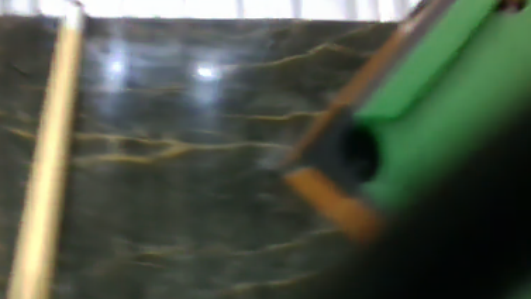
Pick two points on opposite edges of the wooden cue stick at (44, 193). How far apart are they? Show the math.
Physical size: about 2.2 cm
Endpoints: (27, 191), (62, 196)
Size in pixels = sqrt((62 - 27)^2 + (196 - 191)^2) = 35 px
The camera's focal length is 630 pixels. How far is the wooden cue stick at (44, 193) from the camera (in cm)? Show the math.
Depth = focal length * physical size / size in pixels = 630 * 2.2 / 35 = 39.6 cm
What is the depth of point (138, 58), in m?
0.427
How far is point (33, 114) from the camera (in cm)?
41.5
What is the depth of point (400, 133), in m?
0.378
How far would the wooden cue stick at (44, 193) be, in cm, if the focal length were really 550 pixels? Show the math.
Depth = focal length * physical size / size in pixels = 550 * 2.2 / 35 = 34.6 cm
